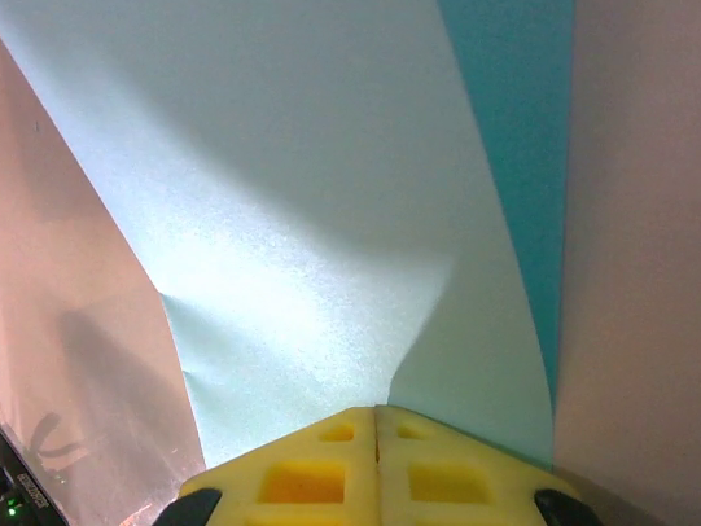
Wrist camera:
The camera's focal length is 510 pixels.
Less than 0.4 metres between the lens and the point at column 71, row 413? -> yes
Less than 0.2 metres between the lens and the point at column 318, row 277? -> yes
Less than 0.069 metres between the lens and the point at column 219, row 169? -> no
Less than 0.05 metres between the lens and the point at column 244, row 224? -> no
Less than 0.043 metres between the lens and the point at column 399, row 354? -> no
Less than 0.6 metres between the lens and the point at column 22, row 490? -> yes
